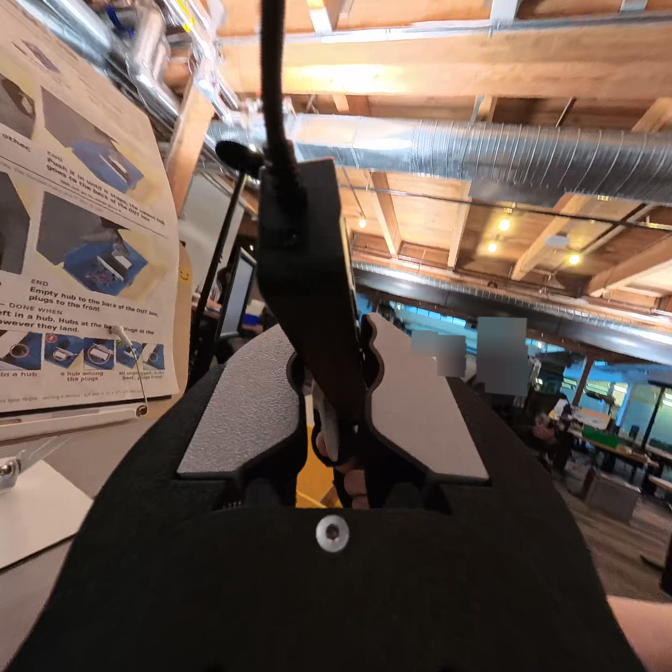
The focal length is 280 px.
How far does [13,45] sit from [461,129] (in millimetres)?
2618

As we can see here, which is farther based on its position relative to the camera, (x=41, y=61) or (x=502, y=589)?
(x=41, y=61)

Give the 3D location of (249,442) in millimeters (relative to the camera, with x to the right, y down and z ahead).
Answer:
(-21, 26, 69)

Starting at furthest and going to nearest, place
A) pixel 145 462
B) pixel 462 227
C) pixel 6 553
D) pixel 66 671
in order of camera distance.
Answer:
pixel 462 227 > pixel 6 553 > pixel 145 462 > pixel 66 671

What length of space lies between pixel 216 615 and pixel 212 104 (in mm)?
3416

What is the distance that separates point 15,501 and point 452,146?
2800mm

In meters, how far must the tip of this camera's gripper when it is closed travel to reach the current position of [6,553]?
0.371

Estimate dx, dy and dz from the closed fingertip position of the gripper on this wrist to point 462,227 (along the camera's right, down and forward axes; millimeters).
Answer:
(1884, -1608, 4064)

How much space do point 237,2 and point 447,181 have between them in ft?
9.096

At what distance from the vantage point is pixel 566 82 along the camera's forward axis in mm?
1713

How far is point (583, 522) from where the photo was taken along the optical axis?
2684mm

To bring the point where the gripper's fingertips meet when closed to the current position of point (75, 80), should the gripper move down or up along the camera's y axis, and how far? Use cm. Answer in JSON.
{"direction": "up", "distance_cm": 28.2}

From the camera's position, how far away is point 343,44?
2.079 m

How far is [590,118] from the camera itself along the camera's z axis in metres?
2.340

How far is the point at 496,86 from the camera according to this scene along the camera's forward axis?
187.7 centimetres

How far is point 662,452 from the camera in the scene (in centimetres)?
402.8

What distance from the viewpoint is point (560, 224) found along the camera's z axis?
11.368ft

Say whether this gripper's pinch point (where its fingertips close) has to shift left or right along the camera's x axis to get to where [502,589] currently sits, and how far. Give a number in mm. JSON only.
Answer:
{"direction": "right", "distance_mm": 27}

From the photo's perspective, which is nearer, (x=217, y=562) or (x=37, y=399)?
(x=217, y=562)

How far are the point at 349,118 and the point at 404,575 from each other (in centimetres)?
314.0

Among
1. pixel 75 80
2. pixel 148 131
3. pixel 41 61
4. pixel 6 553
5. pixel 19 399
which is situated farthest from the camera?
pixel 148 131

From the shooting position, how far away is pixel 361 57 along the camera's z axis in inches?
80.20

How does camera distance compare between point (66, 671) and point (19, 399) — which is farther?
point (19, 399)

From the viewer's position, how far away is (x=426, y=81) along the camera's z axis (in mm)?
2000

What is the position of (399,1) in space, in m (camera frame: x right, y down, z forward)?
(0.433, -2.266, 1.913)

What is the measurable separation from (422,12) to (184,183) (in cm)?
230.0

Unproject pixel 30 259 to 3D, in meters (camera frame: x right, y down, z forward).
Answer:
(-0.255, -0.064, 0.235)
